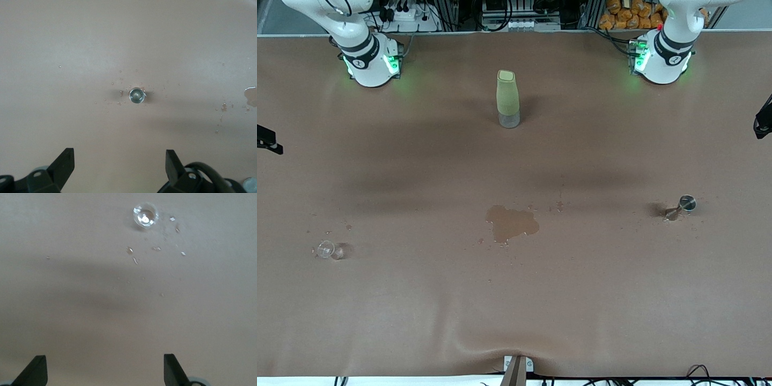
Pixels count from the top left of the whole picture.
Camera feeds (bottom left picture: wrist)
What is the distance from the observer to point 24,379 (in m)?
0.113

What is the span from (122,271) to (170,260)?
4.68 inches

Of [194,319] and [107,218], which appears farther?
[194,319]

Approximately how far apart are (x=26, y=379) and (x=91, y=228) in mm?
428

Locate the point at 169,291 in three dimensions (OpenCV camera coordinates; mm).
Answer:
(102, 6, 504)

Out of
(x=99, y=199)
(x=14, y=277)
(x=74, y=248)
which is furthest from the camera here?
(x=14, y=277)

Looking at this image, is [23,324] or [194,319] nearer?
[194,319]

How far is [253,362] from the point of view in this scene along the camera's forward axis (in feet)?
1.711

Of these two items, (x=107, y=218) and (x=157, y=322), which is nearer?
(x=107, y=218)

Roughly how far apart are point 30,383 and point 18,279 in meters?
0.491

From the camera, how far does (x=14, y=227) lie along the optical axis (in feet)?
1.660

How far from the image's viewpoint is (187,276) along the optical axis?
491mm

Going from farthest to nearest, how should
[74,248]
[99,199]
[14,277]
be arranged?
[14,277] → [74,248] → [99,199]

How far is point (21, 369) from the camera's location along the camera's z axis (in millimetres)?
599

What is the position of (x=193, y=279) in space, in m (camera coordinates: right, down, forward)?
(0.159, -0.025, 0.491)

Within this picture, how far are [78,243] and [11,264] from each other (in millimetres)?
204

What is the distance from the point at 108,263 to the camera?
0.503 metres

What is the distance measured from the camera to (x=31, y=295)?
0.542 m

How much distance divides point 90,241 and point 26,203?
0.192m

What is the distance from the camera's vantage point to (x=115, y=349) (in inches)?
21.76

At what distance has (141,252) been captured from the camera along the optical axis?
1.606 feet

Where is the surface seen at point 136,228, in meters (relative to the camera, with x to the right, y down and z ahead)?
(0.018, -0.146, 0.479)

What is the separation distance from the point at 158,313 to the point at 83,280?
0.213 meters
